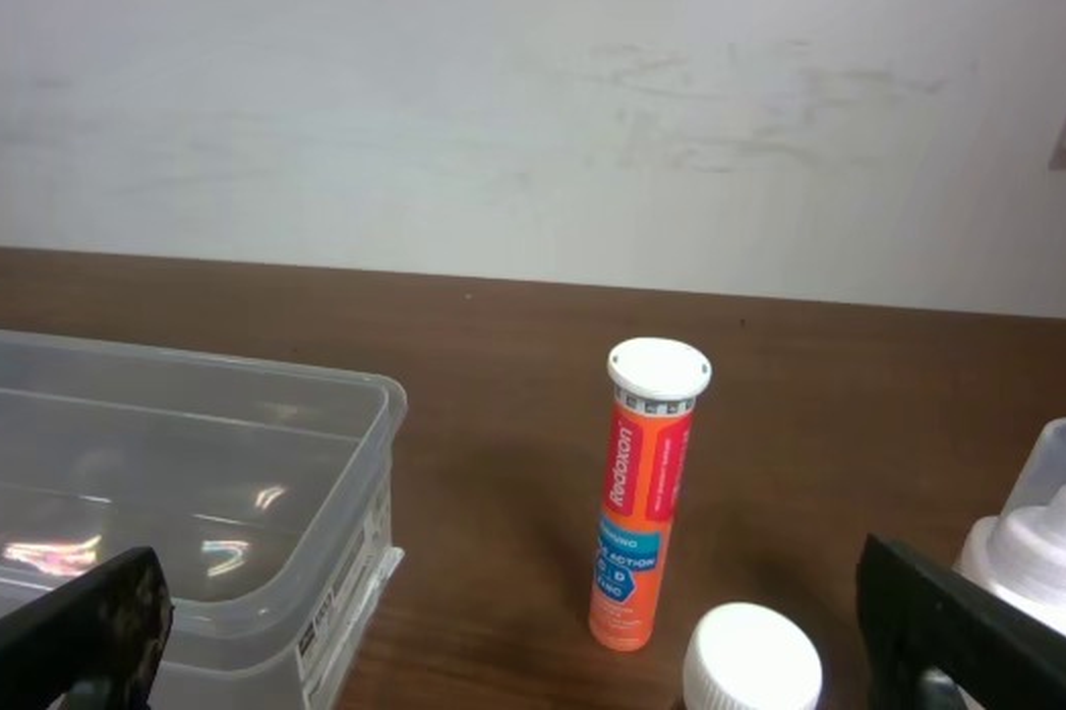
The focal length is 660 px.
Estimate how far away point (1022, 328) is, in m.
0.54
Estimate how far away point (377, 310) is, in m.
0.57
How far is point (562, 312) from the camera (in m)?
0.57
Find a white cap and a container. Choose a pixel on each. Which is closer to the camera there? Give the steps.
White cap: at (751, 668), depth ≈ 14.9 cm
Container: at (662, 373), depth ≈ 21.9 cm
Depths: 14.9 < 21.9
Answer: white cap
